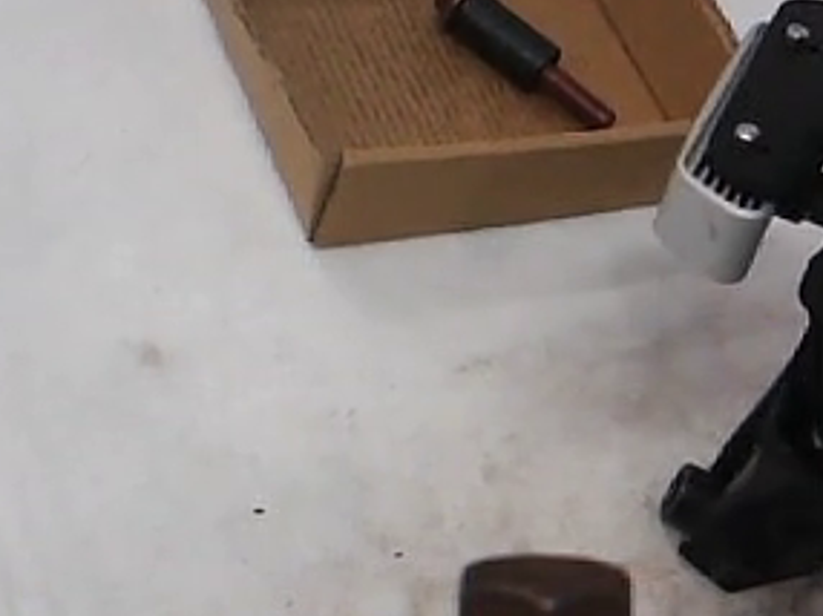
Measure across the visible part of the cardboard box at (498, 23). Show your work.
True size: about 17.1 cm
Edge pixels: (220, 23), (726, 23)
Size in pixels = 726 - 220 = 506 px
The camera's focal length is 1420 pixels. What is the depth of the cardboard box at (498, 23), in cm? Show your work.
Depth = focal length * true size / size in pixels = 1420 * 17.1 / 506 = 48.0 cm
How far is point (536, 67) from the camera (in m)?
0.479
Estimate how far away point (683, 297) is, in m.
0.462
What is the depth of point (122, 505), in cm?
35.7
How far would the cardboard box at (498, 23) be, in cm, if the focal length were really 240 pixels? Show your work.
Depth = focal length * true size / size in pixels = 240 * 17.1 / 506 = 8.1 cm
